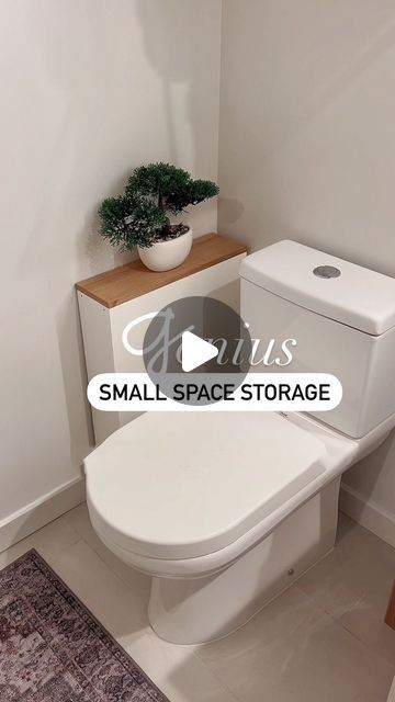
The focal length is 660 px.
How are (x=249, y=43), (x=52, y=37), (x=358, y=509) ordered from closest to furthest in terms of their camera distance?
(x=52, y=37)
(x=249, y=43)
(x=358, y=509)

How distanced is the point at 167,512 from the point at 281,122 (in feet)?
2.91

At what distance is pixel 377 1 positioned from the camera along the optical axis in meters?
1.22

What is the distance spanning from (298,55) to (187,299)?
600 millimetres

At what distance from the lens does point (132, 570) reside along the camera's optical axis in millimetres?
1624

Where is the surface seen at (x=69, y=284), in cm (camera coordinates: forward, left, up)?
(151, 29, 15)

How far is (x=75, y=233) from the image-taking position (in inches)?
57.5

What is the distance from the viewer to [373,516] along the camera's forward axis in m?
1.71

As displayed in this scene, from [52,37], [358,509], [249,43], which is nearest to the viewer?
[52,37]

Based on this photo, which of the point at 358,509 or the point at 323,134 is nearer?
the point at 323,134

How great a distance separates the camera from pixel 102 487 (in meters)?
1.26

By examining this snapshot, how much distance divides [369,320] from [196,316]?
0.55m

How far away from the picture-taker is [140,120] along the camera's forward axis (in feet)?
4.82

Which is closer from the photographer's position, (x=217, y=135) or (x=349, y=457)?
(x=349, y=457)

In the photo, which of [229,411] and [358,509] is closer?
[229,411]

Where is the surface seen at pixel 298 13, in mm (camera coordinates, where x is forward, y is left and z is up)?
(1349, -207, 689)

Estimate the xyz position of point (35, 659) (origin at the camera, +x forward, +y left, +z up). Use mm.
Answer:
(1442, 353, -675)

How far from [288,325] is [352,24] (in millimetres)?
600

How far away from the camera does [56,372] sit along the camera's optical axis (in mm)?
1584

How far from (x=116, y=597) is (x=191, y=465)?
48 centimetres

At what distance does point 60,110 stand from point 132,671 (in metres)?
1.18

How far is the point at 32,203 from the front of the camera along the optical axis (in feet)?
4.44

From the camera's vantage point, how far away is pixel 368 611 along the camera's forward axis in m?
1.53
